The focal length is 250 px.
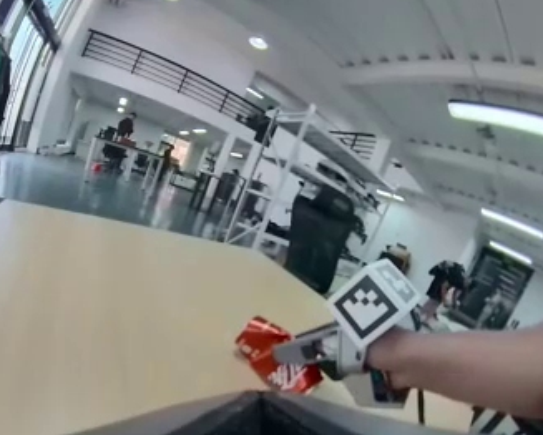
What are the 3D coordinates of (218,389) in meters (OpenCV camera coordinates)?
(-0.071, 0.234, 0.286)

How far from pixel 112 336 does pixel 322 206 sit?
136.0cm

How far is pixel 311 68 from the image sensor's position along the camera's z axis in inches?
109.33

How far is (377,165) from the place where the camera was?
3742 mm

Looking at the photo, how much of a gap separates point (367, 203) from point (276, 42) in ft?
6.89

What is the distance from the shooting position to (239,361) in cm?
36.3

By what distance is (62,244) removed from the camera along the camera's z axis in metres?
0.46

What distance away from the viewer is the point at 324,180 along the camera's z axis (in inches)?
103.54

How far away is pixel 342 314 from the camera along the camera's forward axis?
0.26 meters

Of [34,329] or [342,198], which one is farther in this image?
[342,198]

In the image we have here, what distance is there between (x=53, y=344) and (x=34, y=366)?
0.04 m

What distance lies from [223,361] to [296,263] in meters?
1.12

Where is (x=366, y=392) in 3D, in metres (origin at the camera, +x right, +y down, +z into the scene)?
(0.115, 0.197, 0.238)

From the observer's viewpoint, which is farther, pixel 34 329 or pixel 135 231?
pixel 135 231

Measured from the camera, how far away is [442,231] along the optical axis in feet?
15.35

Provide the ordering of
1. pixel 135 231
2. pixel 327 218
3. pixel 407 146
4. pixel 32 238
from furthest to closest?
pixel 407 146 → pixel 327 218 → pixel 135 231 → pixel 32 238

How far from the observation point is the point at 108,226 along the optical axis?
70.7 centimetres

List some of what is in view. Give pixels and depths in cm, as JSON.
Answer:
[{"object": "can", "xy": [261, 339], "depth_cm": 34.8}]
